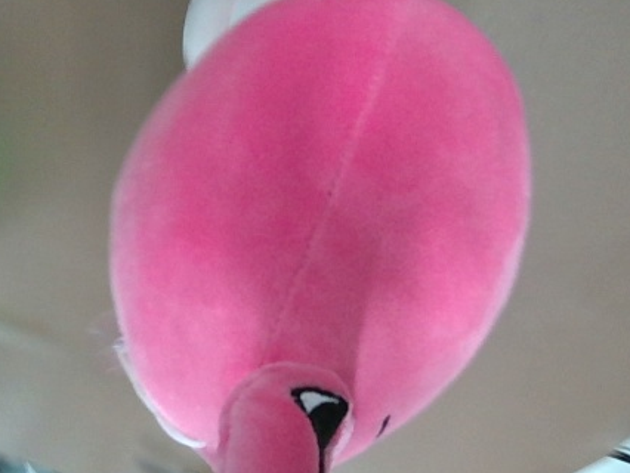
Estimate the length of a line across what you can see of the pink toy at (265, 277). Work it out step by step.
Real size ≈ 13.0 cm
Endpoints: (119, 181), (439, 392)
Size in pixels = √((439 − 119)² + (392 − 181)²) = 383 px
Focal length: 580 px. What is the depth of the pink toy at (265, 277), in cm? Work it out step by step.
Distance = focal length × real size ÷ size in pixels = 580 × 13.0 ÷ 383 = 19.7 cm
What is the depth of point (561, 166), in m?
0.490
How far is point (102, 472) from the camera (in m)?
1.261
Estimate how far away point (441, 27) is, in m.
0.199
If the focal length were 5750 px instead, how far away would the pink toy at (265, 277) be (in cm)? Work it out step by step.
Distance = focal length × real size ÷ size in pixels = 5750 × 13.0 ÷ 383 = 195.2 cm
